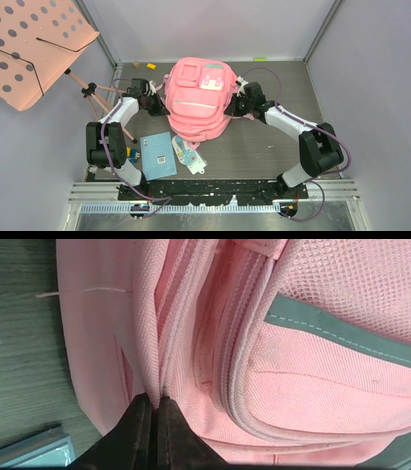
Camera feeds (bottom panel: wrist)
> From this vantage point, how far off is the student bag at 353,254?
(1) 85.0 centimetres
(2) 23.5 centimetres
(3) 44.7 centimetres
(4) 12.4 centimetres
(4) 12.4 centimetres
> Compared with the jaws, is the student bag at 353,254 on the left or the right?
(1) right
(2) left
(1) right
